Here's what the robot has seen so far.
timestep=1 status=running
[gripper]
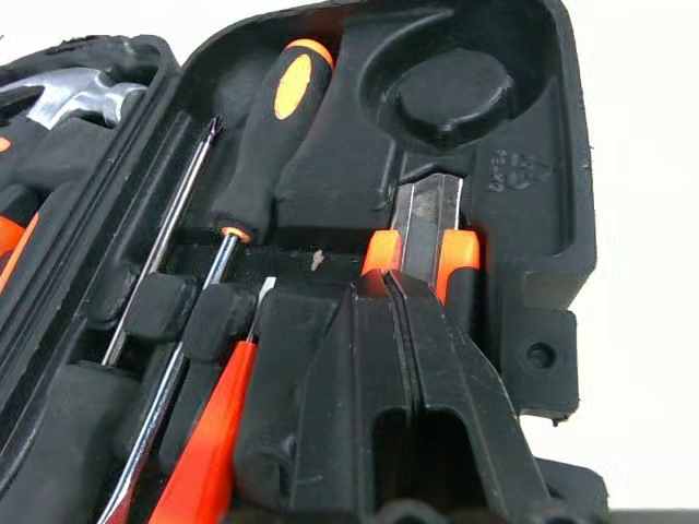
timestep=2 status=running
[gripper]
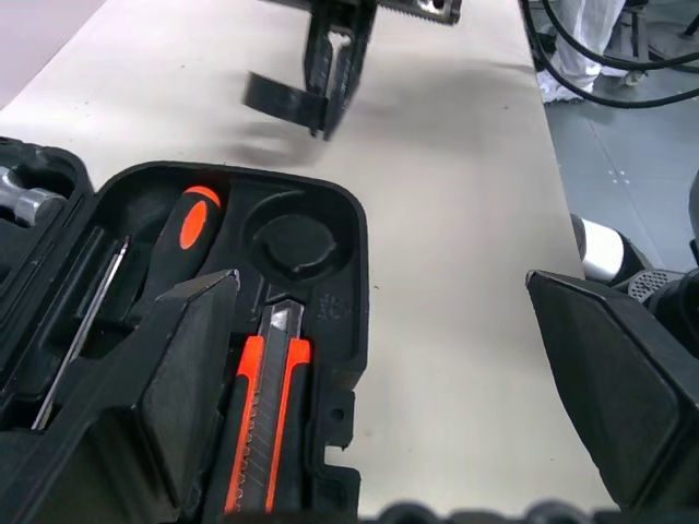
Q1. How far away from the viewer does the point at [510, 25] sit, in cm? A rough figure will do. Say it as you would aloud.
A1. forty centimetres

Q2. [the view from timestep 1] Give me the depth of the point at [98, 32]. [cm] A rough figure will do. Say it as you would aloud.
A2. twenty-eight centimetres

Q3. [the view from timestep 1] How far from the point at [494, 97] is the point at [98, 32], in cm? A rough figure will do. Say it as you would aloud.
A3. twenty-seven centimetres

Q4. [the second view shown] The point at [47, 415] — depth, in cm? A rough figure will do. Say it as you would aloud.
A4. sixteen centimetres

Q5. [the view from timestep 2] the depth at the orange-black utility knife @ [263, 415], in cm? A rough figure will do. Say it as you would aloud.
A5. seventeen centimetres

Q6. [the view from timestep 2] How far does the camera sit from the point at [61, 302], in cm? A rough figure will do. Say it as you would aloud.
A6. eighteen centimetres

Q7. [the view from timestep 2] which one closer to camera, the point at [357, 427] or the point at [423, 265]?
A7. the point at [357, 427]

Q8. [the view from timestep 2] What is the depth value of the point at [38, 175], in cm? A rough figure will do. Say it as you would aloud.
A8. twenty-three centimetres

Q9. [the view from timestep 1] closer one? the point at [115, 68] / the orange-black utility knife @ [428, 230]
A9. the orange-black utility knife @ [428, 230]

